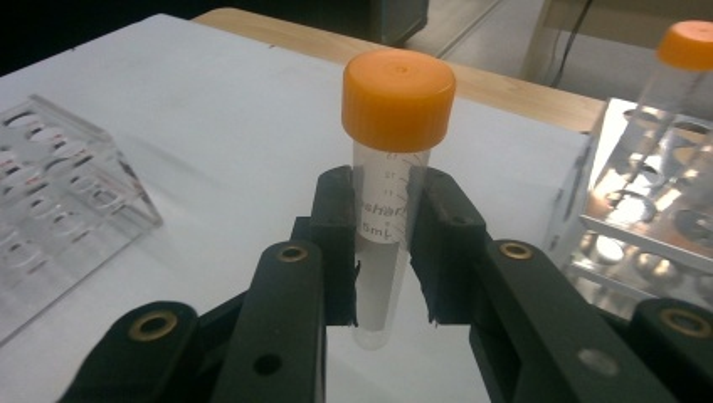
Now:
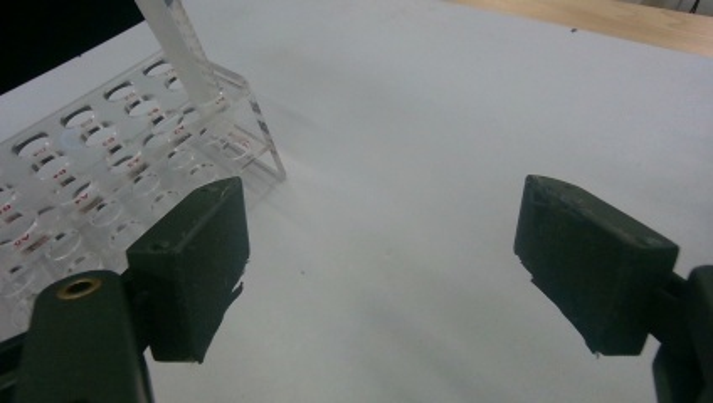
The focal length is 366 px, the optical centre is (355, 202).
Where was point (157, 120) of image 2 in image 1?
[11, 170]
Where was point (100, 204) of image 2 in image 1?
out of view
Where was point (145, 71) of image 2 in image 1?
[7, 121]
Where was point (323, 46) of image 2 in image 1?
[215, 98]
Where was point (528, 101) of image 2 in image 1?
hidden
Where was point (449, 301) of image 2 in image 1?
hidden
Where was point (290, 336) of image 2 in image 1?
hidden
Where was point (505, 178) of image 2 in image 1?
hidden
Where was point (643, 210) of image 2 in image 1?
hidden
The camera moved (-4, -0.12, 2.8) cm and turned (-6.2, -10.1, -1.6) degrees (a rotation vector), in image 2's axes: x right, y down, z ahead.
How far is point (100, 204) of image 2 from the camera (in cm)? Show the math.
In image 1: out of view, so can't triangulate
Estimated depth ≈ 15.3 cm
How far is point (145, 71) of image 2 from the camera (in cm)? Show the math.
In image 1: (7, 121)
Lens distortion: small
Without the rotation = (7, 121) rotated by (6.2, 10.1, 1.6) degrees = (108, 84)
Parallax in x = 108 − 145 = -37 px
Pixels from centre = 108 − 355 = -247 px
Depth = (focal length × move right − pixels from centre × move ahead) / parallax = (366 × (-4) − (-247) × 2.8) / (-37) = (-1464 − (-691.6)) / (-37) = -772.4 / (-37) = 20.9 cm
